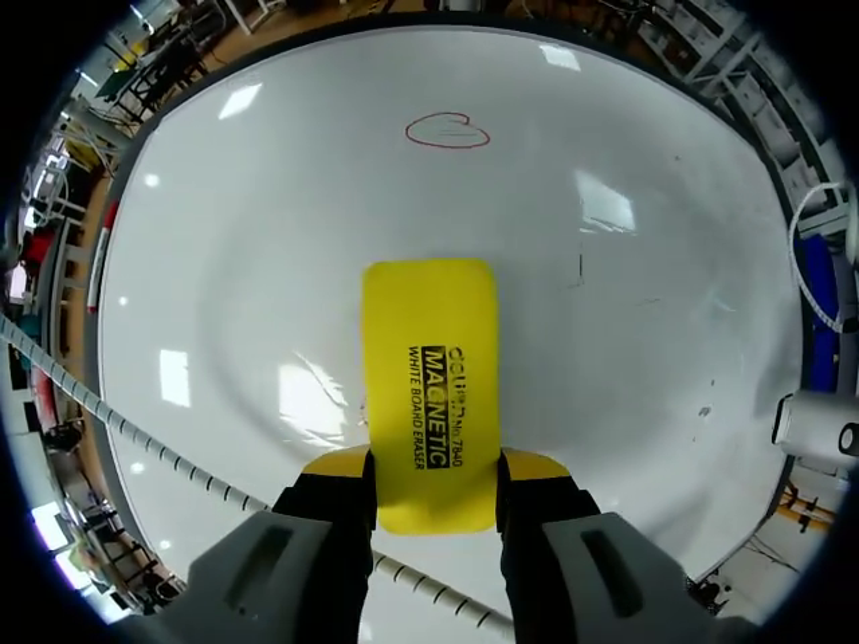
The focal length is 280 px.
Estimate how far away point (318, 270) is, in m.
0.132
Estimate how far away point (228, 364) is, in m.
0.131
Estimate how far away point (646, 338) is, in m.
0.127
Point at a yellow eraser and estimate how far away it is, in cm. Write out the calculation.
Pixel: (427, 309)
Edge pixels: (367, 397), (497, 395)
Span in pixels = √((497 - 367)² + (397 - 395)²) = 130 px
Real span ≈ 4.3 cm
Distance = focal length × real span / span in pixels = 280 × 4.3 / 130 = 9.3 cm
